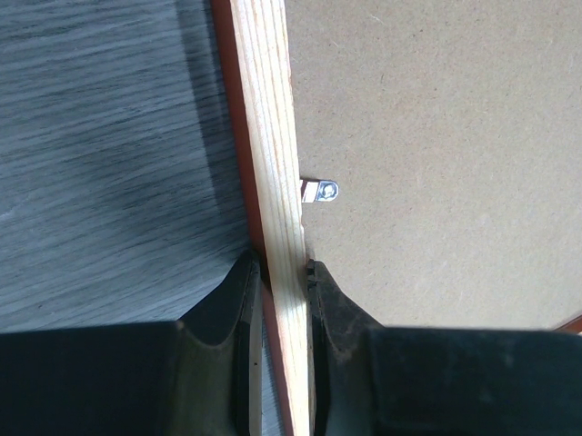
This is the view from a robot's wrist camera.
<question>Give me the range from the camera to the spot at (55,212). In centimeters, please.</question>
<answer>11</answer>
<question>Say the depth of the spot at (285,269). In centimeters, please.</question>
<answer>14</answer>
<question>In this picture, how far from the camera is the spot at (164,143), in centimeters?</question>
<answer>12</answer>
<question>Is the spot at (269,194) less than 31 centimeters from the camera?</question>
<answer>Yep</answer>
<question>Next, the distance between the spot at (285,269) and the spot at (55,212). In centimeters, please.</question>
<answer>7</answer>
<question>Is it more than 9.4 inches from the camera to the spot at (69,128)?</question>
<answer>Nope</answer>
